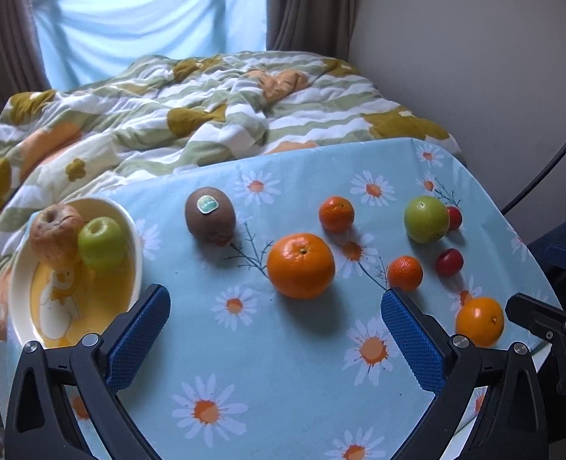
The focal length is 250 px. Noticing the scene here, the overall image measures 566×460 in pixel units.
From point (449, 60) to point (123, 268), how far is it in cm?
102.9

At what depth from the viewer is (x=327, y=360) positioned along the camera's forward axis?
19.1cm

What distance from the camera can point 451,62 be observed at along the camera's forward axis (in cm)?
57.1

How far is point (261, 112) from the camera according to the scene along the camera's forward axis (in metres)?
0.669

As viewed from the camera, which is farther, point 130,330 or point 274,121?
point 274,121

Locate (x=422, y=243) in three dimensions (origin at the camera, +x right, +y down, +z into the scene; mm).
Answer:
(163, 18, 261)

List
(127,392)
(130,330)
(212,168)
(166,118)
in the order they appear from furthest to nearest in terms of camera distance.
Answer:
(166,118) > (212,168) > (127,392) > (130,330)

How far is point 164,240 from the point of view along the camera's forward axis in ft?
0.791

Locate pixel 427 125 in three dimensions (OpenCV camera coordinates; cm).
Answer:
(37.5, -26.1, 52.6)

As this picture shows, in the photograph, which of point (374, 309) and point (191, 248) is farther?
point (191, 248)

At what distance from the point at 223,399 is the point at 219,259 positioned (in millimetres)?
132

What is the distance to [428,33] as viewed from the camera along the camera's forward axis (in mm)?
588

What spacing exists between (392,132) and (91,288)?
656mm

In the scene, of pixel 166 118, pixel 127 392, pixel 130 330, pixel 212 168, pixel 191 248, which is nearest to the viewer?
pixel 130 330

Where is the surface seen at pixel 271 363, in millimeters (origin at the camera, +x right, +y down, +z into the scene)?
(-9, 111, 188)

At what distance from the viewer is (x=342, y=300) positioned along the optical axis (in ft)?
0.729

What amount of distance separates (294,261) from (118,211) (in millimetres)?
181

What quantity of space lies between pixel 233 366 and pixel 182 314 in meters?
0.065

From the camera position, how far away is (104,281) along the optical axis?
0.201 m

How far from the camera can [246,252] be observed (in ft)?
0.795

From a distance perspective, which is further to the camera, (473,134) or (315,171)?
(473,134)

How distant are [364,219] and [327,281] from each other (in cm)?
10.8

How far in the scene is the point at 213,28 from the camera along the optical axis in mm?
992
